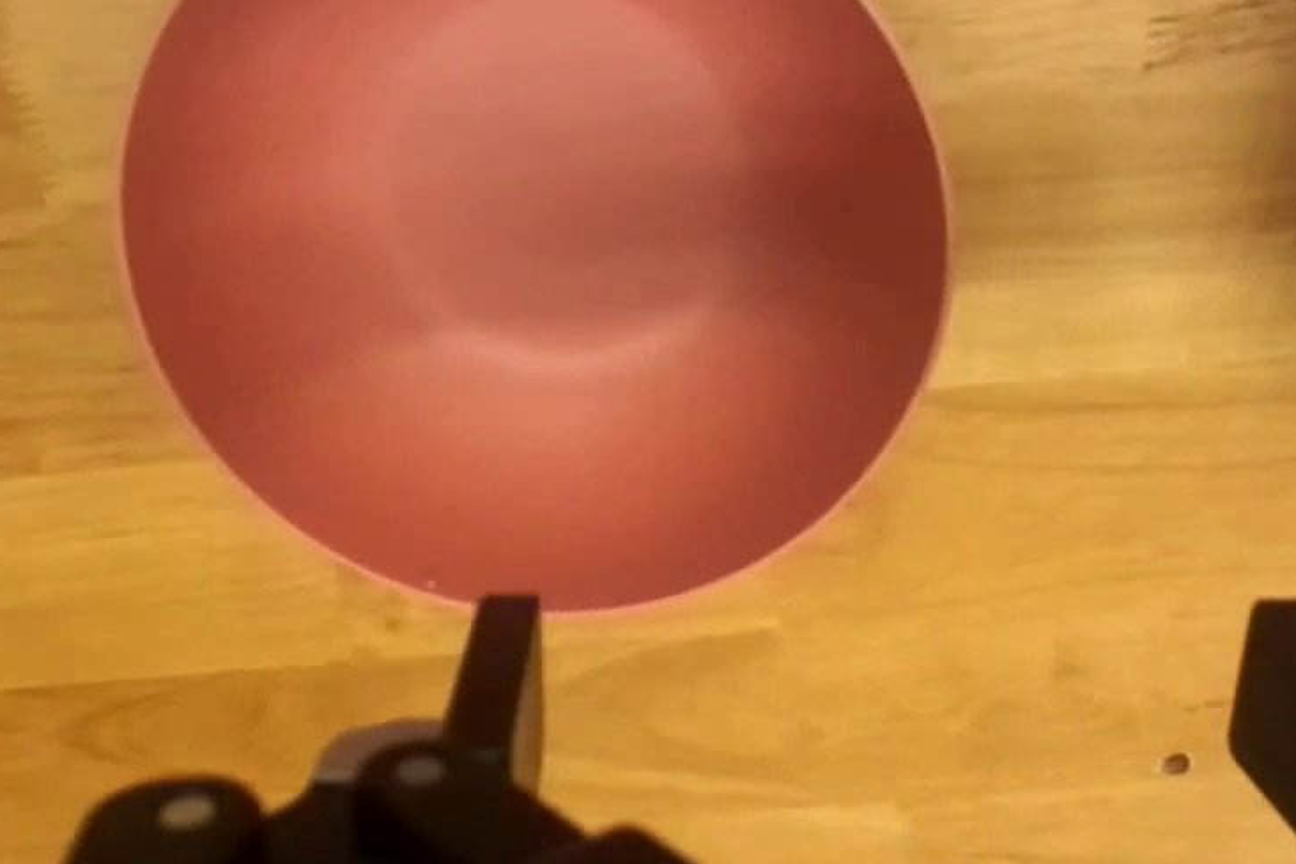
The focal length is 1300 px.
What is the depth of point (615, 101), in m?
0.310
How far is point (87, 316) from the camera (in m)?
0.348
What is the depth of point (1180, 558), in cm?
37.8
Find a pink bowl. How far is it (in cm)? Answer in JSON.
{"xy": [535, 192], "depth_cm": 32.2}
